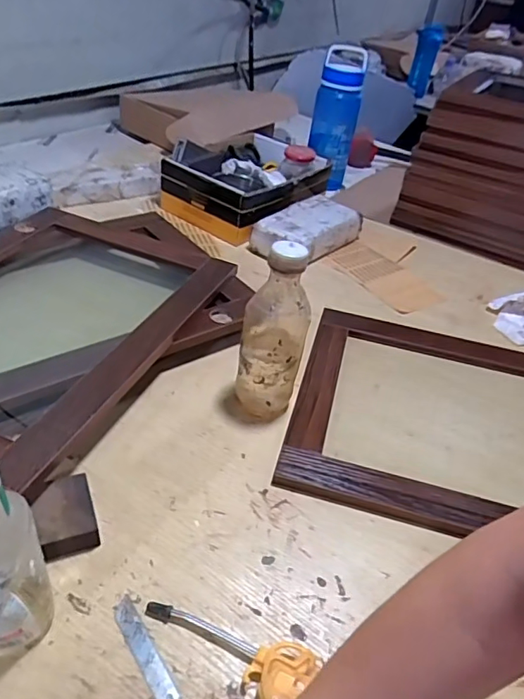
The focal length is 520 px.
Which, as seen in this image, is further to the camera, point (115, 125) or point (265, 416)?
point (115, 125)

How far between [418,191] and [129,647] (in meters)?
0.992

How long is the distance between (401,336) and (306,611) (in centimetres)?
45.6

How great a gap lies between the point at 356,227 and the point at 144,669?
846mm

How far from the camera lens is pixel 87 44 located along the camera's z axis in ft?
4.539

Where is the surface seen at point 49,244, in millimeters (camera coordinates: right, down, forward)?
(-332, -162, 808)

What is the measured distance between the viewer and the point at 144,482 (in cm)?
52.9

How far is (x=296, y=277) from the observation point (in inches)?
21.06

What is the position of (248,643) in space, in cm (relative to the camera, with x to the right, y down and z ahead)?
(-1.1, 24.4, 41.5)

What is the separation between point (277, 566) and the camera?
47.5 cm

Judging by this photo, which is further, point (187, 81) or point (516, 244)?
point (187, 81)

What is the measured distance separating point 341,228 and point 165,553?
711 mm

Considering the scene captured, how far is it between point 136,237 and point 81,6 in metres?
0.818

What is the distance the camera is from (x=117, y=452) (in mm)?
557

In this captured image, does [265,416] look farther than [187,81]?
No

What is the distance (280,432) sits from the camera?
602 mm

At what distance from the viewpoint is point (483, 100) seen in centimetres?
100.3

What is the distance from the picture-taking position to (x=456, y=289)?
0.956m

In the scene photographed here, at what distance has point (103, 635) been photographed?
1.334 ft

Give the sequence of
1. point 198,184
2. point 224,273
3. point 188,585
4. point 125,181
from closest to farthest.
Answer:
point 188,585 → point 224,273 → point 198,184 → point 125,181

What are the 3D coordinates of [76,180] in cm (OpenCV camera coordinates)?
(-37.4, -34.0, 105.1)

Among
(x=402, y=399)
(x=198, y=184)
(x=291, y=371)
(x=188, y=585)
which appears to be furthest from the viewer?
(x=198, y=184)

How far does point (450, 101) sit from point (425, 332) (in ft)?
1.591
